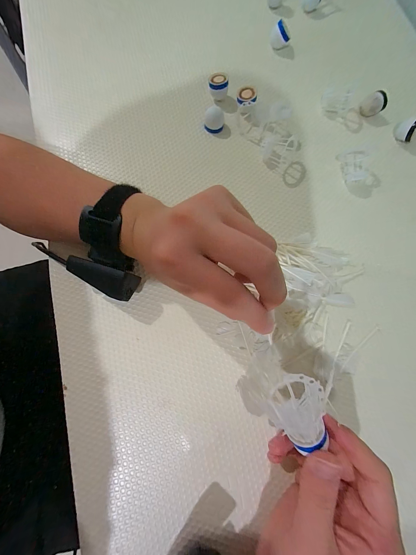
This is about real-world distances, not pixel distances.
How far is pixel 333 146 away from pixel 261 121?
0.11m

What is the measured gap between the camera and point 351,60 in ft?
1.05

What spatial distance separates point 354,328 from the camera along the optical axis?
0.811ft

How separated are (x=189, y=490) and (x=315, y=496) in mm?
126

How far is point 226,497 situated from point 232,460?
3.2 cm

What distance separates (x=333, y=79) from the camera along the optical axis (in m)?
0.32

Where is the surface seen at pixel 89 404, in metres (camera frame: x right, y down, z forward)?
(-0.121, 0.130, 0.222)

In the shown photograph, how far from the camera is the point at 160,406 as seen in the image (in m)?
0.23

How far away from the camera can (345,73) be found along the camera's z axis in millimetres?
319

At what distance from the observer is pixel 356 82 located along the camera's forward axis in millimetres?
316

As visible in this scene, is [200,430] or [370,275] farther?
[370,275]

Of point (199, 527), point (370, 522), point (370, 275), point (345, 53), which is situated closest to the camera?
point (370, 522)

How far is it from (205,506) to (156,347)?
0.509 ft

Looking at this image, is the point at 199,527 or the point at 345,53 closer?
the point at 199,527

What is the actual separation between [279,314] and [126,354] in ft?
0.56

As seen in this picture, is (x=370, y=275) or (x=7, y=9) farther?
(x=7, y=9)

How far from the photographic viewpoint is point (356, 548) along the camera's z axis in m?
0.14

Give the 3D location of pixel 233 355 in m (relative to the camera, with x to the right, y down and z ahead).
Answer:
(0.028, 0.086, 0.238)

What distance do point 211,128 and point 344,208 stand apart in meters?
0.21

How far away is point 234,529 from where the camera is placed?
0.20m

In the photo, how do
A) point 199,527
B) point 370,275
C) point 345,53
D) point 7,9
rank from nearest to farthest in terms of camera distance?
1. point 199,527
2. point 370,275
3. point 345,53
4. point 7,9

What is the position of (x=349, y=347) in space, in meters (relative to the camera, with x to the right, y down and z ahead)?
(0.158, 0.079, 0.242)

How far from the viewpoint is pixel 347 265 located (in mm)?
263
